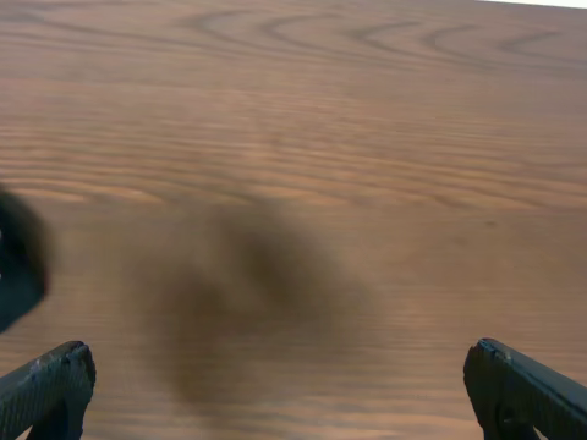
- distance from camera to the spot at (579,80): 49.1 centimetres.
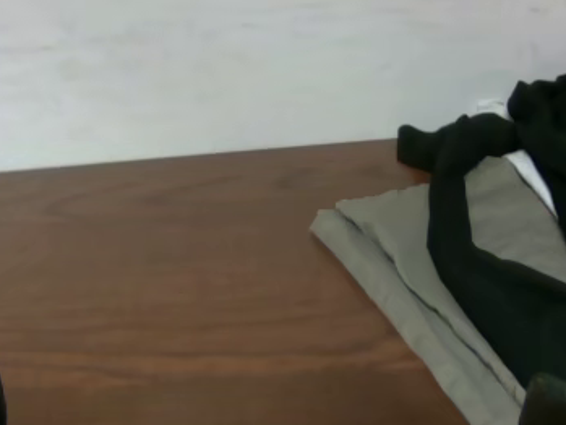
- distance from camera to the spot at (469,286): 34.5 centimetres.
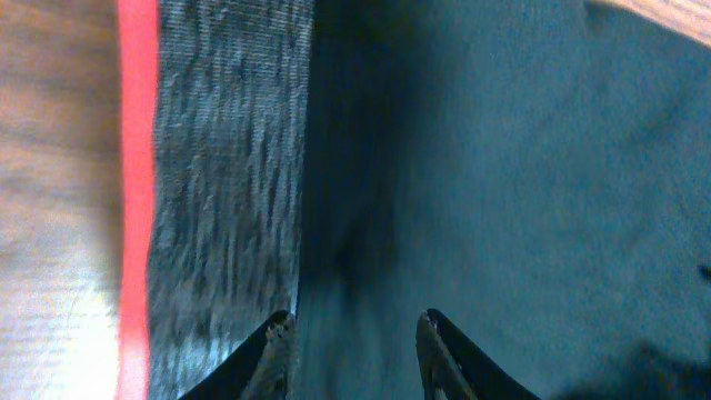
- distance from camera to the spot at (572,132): 14.1 centimetres.
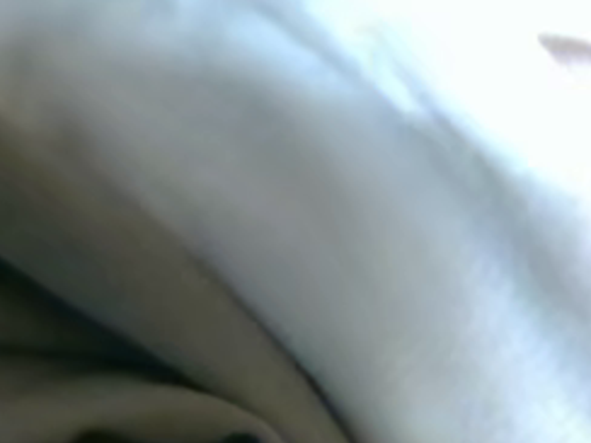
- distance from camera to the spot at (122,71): 11.9 centimetres.
